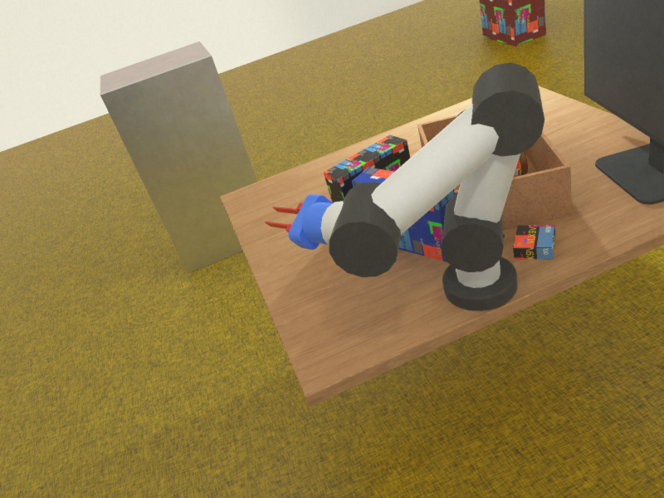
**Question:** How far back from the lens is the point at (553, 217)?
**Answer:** ~124 cm

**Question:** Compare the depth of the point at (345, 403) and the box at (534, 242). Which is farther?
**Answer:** The point at (345, 403)

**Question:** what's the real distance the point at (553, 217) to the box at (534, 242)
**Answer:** ~13 cm

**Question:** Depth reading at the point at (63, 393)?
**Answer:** ~222 cm

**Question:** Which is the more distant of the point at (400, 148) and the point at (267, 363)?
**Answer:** The point at (267, 363)

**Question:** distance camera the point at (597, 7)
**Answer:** ~132 cm

